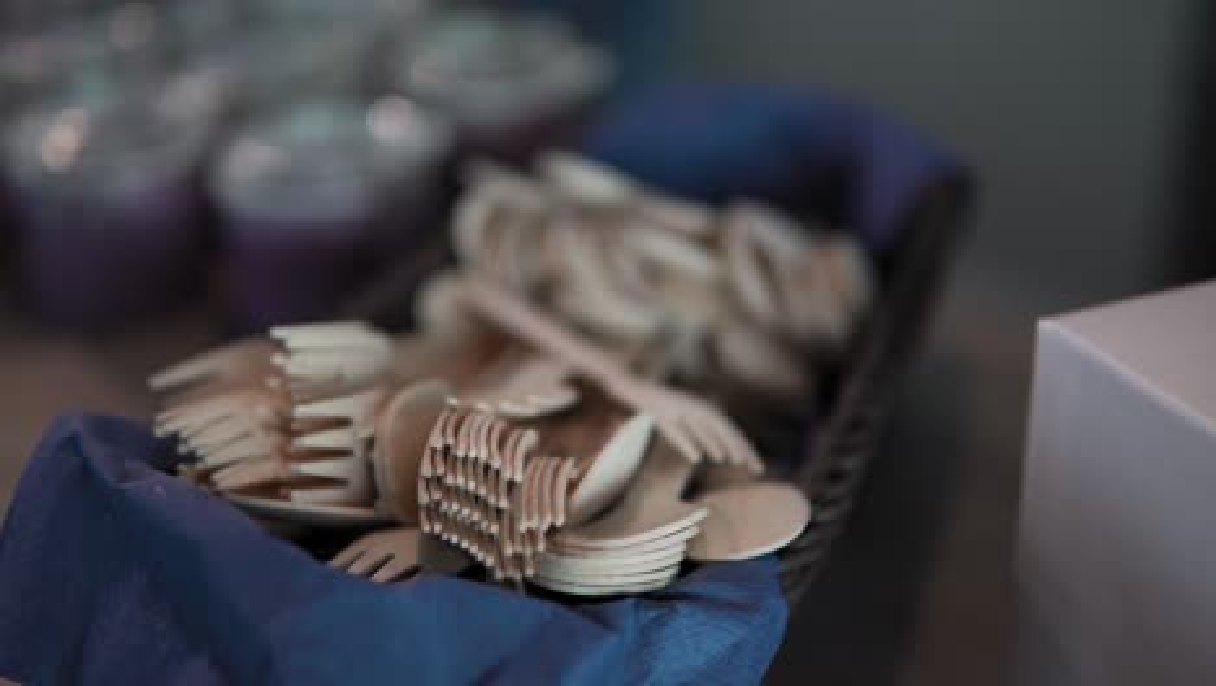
How far apart are the wooden spoon at 406,445 and the wooden fork at 619,380 in real space, point to point? (in cm) Just the number.
12.1
Figure out the length of the wooden fork at 619,380. (in cm) Just the number.
14.3
How far does the camera sit from the wooden fork at 619,380? (in cm) Just the number.
89.0
Width of the basket greater than 50 cm? Yes or no?
no
